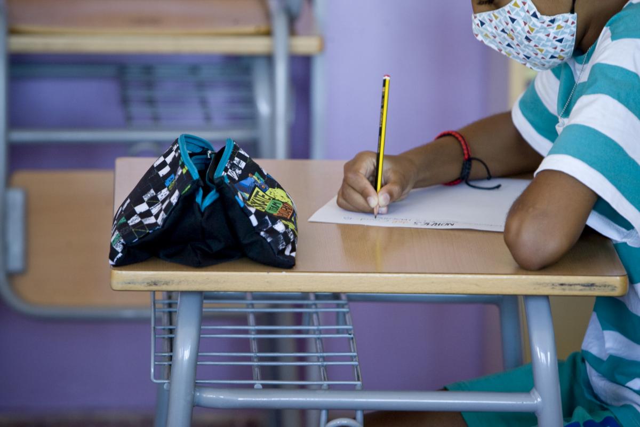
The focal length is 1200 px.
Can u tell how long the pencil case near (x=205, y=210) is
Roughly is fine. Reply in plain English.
From one end to the other, the pencil case near (x=205, y=210) is roughly 0.2m.
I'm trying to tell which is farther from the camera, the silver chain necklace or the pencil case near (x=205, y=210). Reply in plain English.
Between the silver chain necklace and the pencil case near (x=205, y=210), the one lying at greater depth is the silver chain necklace.
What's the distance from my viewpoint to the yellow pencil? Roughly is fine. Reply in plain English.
The distance from the camera to the yellow pencil is 1.5m.
